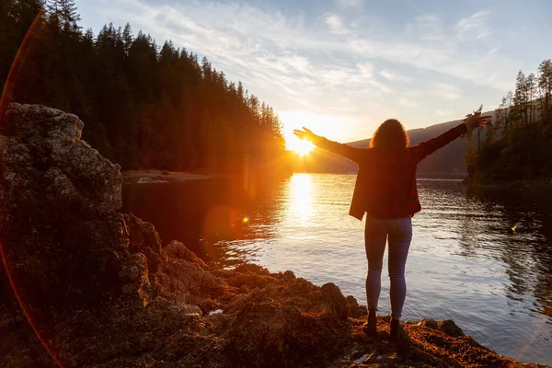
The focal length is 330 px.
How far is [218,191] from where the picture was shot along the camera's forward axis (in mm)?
59438

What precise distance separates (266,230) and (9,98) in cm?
3843

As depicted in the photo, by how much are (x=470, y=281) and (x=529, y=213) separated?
104 feet

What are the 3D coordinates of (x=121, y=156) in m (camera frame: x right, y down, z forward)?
(-32.82, -5.78, 71.00)

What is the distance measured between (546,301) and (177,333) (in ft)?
47.0

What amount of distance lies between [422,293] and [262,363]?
36.2 feet

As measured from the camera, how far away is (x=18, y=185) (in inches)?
245

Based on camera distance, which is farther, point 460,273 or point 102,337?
point 460,273

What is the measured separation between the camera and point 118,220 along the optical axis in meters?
7.28

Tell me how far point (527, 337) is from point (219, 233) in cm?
2021

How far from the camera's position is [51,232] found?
6.36 meters

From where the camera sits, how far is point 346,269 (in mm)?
17016

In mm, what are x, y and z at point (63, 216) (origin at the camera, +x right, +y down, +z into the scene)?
(-4199, 647, 6602)

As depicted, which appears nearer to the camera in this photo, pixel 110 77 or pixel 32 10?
pixel 32 10

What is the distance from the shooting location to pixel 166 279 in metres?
8.73

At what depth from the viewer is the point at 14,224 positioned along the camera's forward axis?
6023 mm

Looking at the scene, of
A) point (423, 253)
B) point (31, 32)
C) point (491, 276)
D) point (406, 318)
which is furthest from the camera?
point (31, 32)

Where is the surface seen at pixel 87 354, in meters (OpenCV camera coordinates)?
(-2.87, 2.60, 5.08)

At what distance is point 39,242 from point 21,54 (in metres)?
59.8

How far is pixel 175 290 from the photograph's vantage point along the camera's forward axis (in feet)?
28.7

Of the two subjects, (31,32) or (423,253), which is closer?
(423,253)

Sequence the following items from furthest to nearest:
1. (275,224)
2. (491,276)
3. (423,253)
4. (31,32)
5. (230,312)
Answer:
(31,32) > (275,224) > (423,253) > (491,276) > (230,312)

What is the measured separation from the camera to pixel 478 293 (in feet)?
45.9
